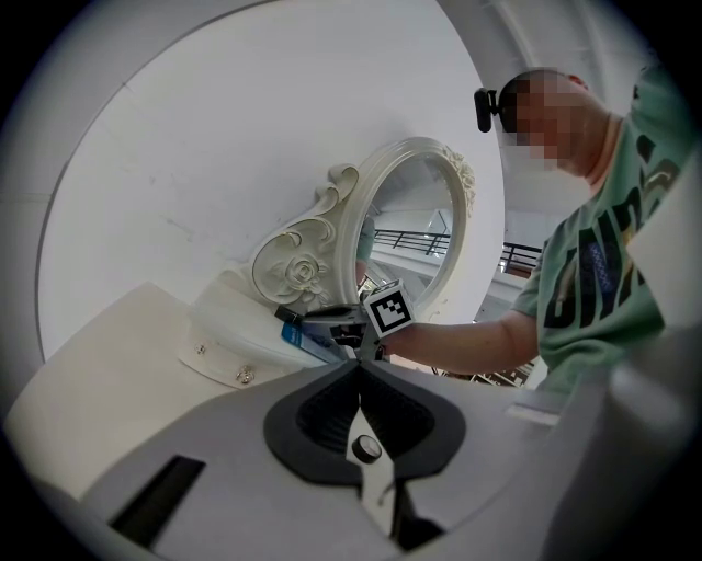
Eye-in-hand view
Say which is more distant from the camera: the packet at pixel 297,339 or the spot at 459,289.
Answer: the spot at 459,289
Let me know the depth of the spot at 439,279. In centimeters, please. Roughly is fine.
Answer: 63 cm
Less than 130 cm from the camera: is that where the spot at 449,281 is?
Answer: yes
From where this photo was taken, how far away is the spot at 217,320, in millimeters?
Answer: 159 mm
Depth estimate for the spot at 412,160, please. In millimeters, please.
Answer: 393 mm
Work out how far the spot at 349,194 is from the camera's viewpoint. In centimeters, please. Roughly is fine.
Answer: 31 cm
